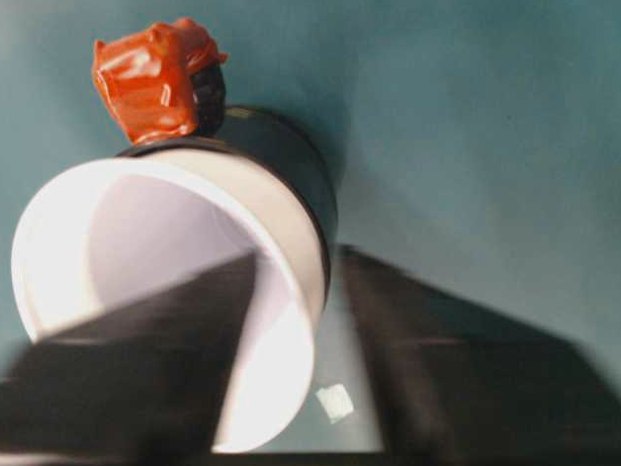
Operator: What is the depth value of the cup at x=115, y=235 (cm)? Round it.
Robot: 18 cm
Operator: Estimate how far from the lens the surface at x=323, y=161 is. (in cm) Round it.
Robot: 22 cm
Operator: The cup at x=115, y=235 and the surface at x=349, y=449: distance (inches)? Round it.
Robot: 6 in
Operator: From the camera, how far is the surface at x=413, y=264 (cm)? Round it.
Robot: 23 cm
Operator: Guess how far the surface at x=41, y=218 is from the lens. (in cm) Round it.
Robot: 15 cm
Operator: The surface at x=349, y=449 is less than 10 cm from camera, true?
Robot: no
